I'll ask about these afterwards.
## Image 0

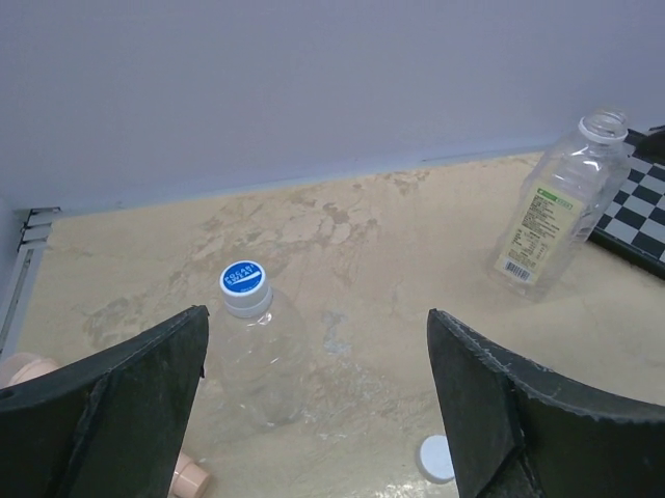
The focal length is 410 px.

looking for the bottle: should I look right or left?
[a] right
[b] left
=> [a]
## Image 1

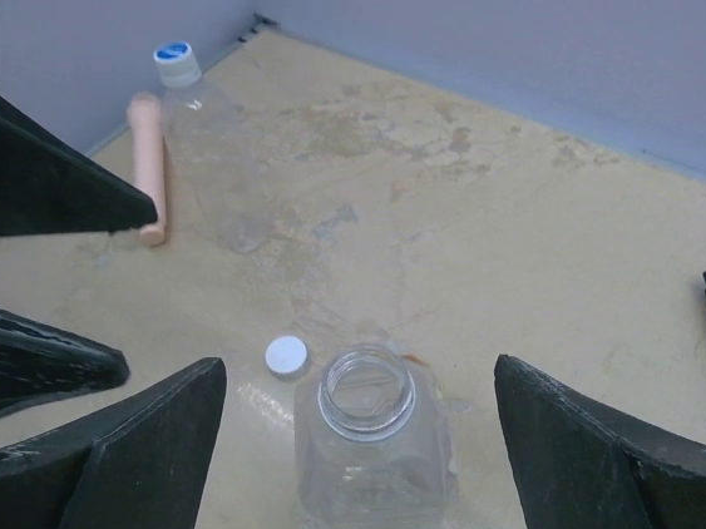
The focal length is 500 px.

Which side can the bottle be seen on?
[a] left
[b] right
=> [a]
